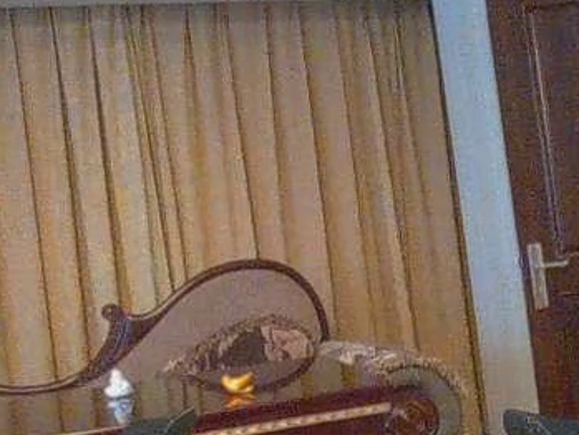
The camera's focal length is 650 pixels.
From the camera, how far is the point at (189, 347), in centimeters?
224.3cm
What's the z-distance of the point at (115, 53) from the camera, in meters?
3.069m
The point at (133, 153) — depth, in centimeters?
301.4cm
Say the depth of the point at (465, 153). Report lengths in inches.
110.7in
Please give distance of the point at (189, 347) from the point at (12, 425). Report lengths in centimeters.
127.6cm
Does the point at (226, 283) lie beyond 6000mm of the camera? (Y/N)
N
